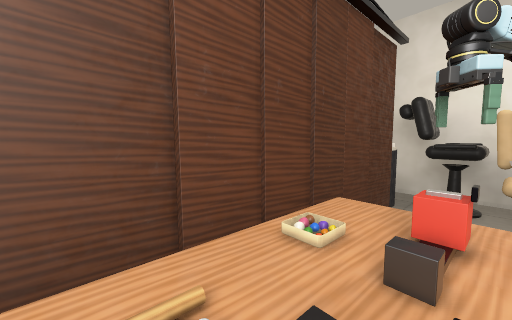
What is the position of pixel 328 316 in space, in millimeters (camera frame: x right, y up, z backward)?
(71, -153, -220)

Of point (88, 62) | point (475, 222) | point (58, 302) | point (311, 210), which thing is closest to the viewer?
point (58, 302)

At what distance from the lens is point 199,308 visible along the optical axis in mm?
326

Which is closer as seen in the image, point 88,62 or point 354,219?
point 88,62

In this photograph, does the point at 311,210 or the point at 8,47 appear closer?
the point at 8,47

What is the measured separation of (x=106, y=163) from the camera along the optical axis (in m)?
0.53

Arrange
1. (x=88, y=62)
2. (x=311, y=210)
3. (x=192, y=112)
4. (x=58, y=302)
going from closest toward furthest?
1. (x=58, y=302)
2. (x=88, y=62)
3. (x=192, y=112)
4. (x=311, y=210)

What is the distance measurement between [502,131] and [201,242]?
95.77 inches

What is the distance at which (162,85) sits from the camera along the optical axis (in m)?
0.60

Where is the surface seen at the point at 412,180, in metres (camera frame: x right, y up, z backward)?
(2.694, -0.353, -3.877)

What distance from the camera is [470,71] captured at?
0.45 metres

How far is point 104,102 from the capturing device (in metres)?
0.52

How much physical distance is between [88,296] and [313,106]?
891 mm

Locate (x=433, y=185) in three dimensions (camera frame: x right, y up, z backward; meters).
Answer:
(2.887, -0.415, -3.663)

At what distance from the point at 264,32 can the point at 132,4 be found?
1.291 ft

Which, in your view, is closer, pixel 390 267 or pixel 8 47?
pixel 390 267

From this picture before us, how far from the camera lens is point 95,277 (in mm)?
526

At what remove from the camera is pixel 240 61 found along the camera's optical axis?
722 mm

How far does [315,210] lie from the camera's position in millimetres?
764

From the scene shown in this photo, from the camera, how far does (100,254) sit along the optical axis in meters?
0.53

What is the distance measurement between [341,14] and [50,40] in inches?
42.26

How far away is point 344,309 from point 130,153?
0.55 m

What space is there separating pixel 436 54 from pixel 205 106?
4393mm
